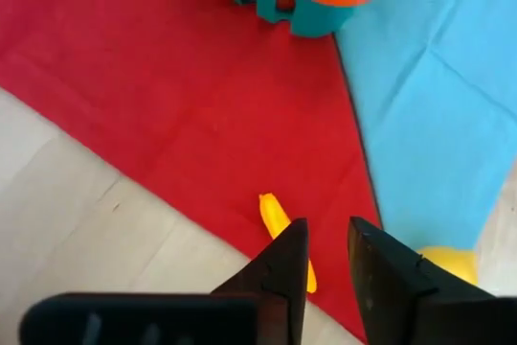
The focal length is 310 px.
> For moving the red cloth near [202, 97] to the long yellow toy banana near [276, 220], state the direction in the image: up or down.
down
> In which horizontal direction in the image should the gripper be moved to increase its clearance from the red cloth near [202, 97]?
right
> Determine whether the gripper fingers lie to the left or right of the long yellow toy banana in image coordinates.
right
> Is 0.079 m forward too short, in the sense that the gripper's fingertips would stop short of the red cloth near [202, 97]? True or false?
true
